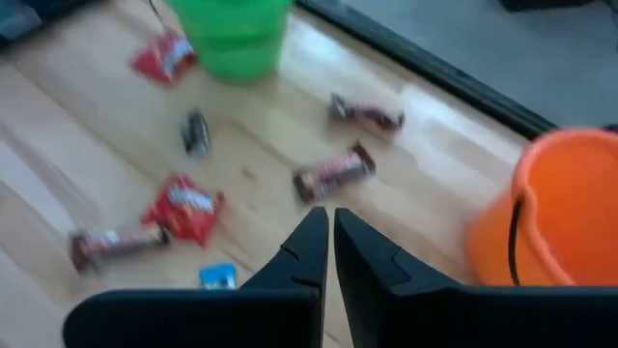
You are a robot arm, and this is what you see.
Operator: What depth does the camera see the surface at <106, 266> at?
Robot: 31.2 cm
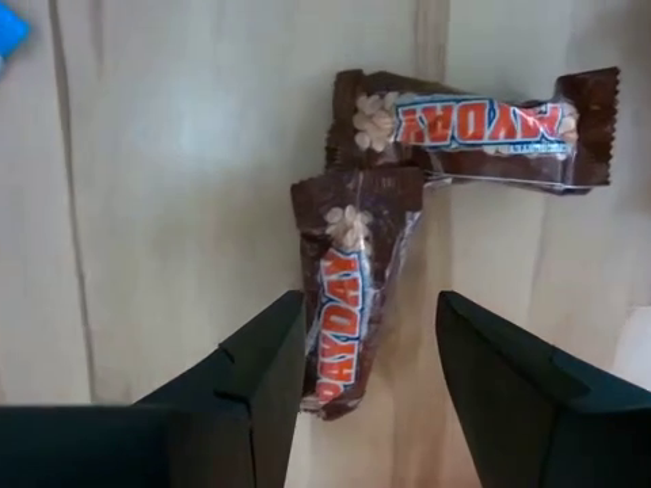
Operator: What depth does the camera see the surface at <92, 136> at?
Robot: 15.3 cm
